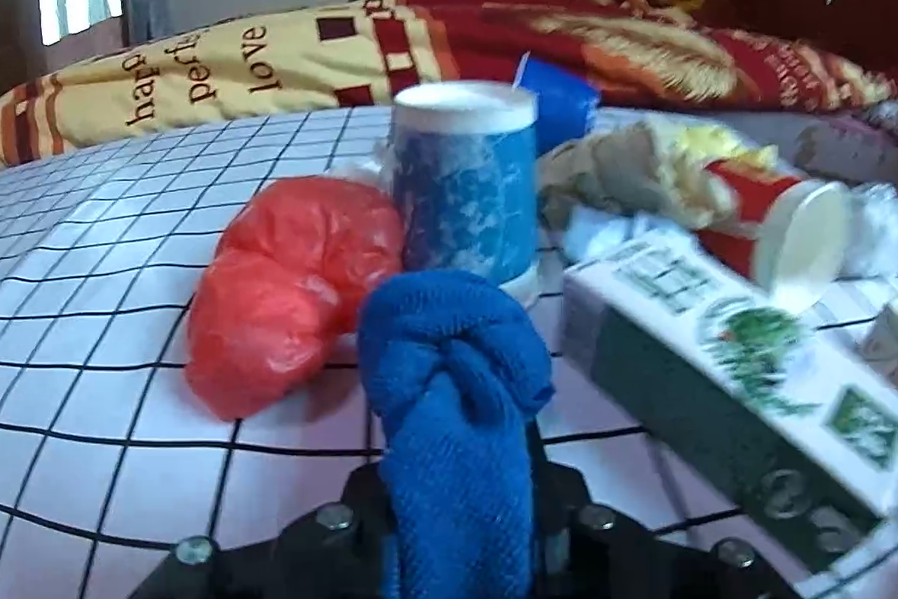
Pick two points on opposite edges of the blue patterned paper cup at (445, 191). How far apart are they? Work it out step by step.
Actual span: about 5.2 cm
Edges: (393, 191), (535, 191)
Span in the image = 535 - 393 = 142 px
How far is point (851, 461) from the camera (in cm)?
8.6
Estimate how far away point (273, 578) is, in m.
0.061
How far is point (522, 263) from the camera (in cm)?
17.9
